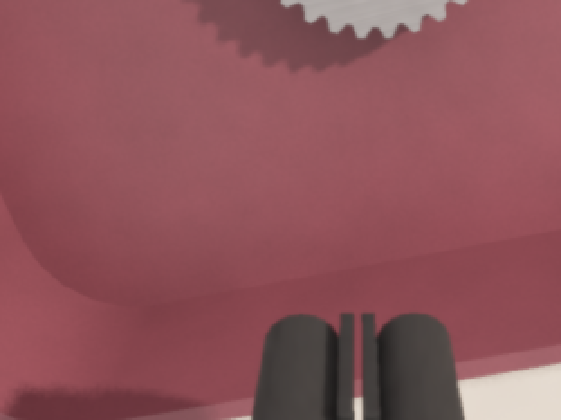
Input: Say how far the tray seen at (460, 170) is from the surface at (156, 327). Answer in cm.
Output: Estimated: 8.1 centimetres.
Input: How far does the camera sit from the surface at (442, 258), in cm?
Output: 18.0 centimetres or so.
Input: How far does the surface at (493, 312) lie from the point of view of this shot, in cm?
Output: Roughly 15.4 centimetres from the viewpoint.
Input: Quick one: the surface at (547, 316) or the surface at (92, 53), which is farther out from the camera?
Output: The farther one is the surface at (92, 53).
